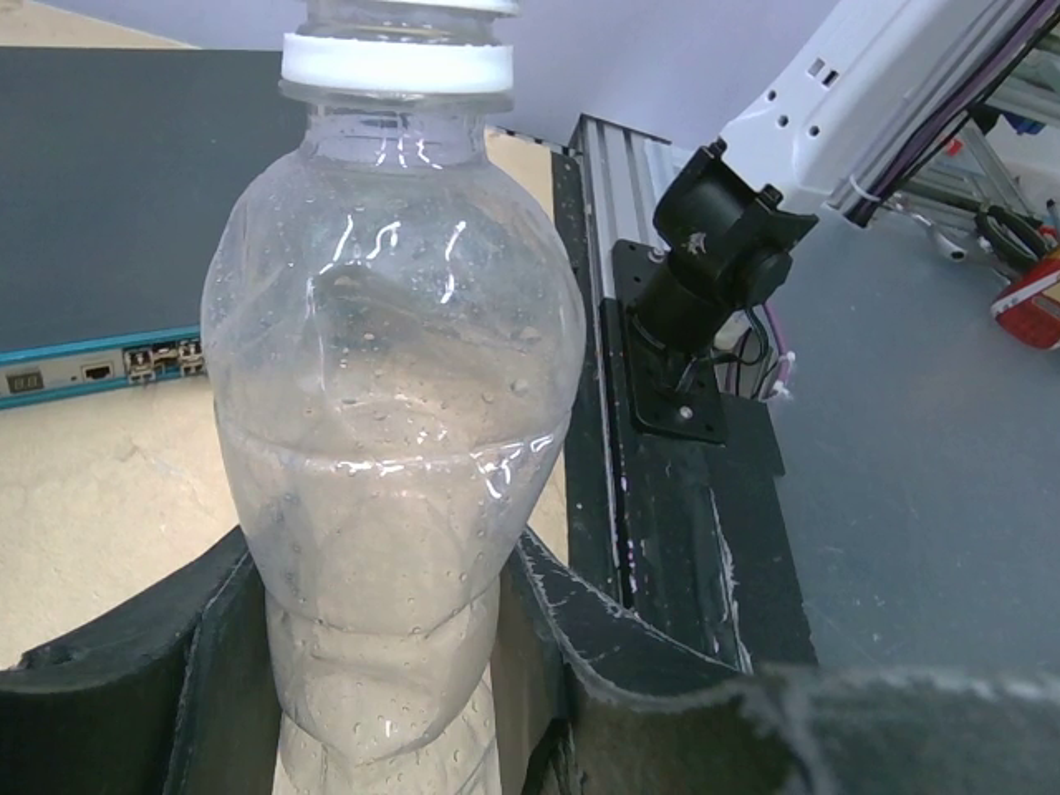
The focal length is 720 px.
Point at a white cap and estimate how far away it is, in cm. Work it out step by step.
Location: (345, 65)
Endpoints: (284, 60), (512, 74)
Size in the image = √((512 - 284)² + (74 - 60)²) = 228 px
Real size ≈ 2.9 cm
Distance from the camera = focal length × real size / size in the image = 720 × 2.9 / 228 = 9.2 cm
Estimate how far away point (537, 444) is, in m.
0.098
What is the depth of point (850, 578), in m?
0.454
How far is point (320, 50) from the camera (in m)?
0.087
